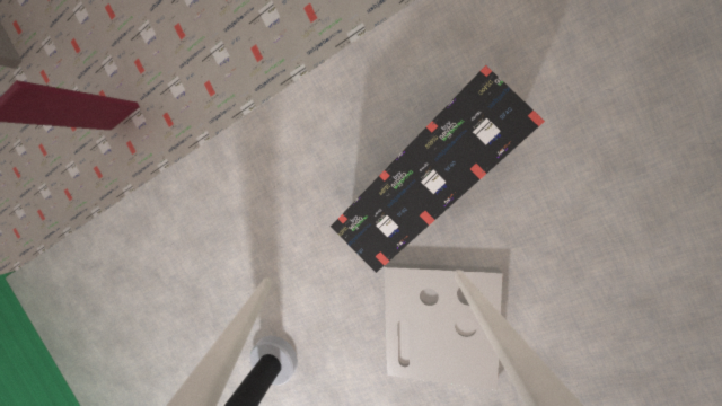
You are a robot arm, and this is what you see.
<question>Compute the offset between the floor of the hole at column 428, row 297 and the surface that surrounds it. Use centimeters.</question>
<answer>0.9</answer>
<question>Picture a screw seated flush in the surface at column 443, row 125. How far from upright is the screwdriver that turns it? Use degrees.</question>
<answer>0</answer>
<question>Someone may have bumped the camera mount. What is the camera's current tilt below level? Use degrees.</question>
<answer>74</answer>
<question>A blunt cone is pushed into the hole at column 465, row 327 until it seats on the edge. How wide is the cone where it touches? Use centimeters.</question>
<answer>3.1</answer>
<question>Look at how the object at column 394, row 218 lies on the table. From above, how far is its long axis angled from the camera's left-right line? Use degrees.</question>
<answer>47</answer>
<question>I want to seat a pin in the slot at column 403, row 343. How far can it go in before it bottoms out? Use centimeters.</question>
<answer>0.7</answer>
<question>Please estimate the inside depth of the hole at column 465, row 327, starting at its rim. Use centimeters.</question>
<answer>0.4</answer>
